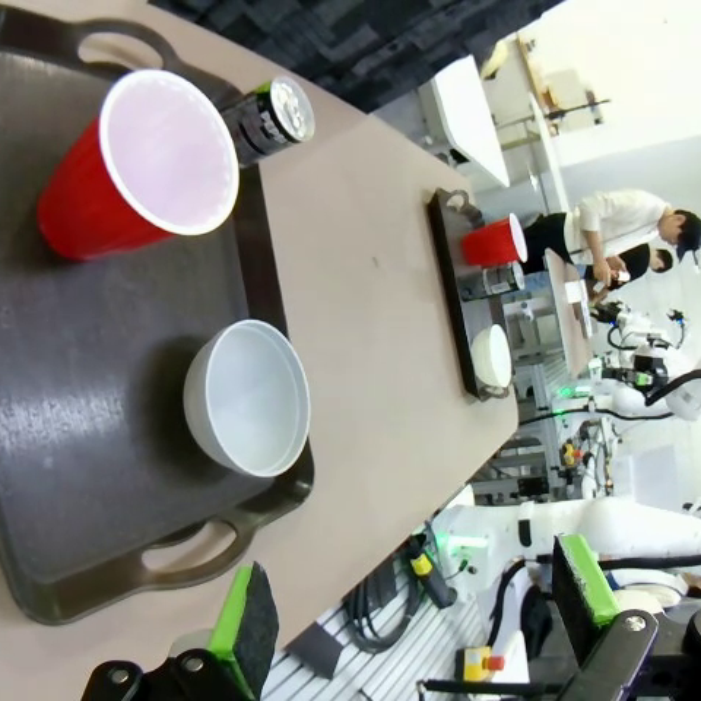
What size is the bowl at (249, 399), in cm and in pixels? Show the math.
True size ≈ 11.7 cm
Edges: (246, 320), (246, 475)
Apparent size = 475 - 320 = 155 px
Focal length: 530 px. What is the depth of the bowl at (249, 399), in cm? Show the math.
Depth = focal length · true size / apparent size = 530 · 11.7 / 155 = 40.0 cm
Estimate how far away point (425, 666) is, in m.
0.954
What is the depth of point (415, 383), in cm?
78.0
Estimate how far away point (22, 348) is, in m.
0.275
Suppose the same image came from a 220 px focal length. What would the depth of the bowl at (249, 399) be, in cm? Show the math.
Depth = focal length · true size / apparent size = 220 · 11.7 / 155 = 16.6 cm
